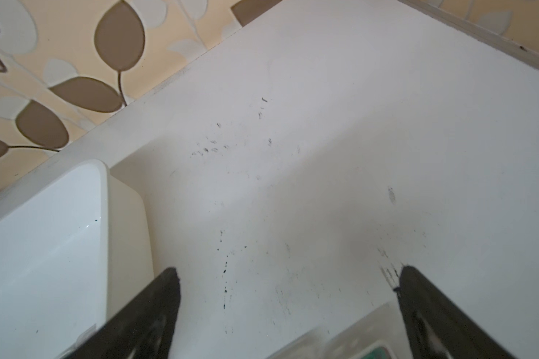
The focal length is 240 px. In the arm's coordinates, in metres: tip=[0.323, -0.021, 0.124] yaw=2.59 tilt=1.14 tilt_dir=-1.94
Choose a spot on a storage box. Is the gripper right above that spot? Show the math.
Storage box: pixel (45, 233)
Going straight down, the gripper lands at: (343, 311)
Error right in the image ≈ -0.326 m
Error up in the image ≈ 0.072 m
Image right, in the arm's axes = (cos(yaw), sin(yaw)) = (cos(2.59), sin(2.59)) = (-0.852, 0.524)
Image up, in the arm's axes = (-sin(yaw), cos(yaw)) = (-0.524, -0.852)
Move = error right × image right + error up × image up = -0.326 × (-0.852, 0.524) + 0.072 × (-0.524, -0.852) = (0.240, -0.232) m
Target = tip + move = (0.323, -0.021) + (0.240, -0.232) = (0.563, -0.253) m
Distance to move = √(0.240² + (-0.232)²) = 0.334 m
Lined up (within 0.02 m)? 0.334 ≥ 0.02, so no
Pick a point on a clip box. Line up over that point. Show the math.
Clip box: pixel (348, 342)
Going straight down, the gripper lands at: (343, 311)
Error right in the image ≈ 0.001 m
Error up in the image ≈ -0.017 m
Image right, in the arm's axes = (cos(yaw), sin(yaw)) = (cos(2.59), sin(2.59)) = (-0.852, 0.524)
Image up, in the arm's axes = (-sin(yaw), cos(yaw)) = (-0.524, -0.852)
Move = error right × image right + error up × image up = 0.001 × (-0.852, 0.524) + (-0.017) × (-0.524, -0.852) = (0.008, 0.015) m
Target = tip + move = (0.323, -0.021) + (0.008, 0.015) = (0.331, -0.006) m
Distance to move = √(0.008² + 0.015²) = 0.017 m
Lined up already (within 0.02 m)? 0.017 < 0.02, so yes
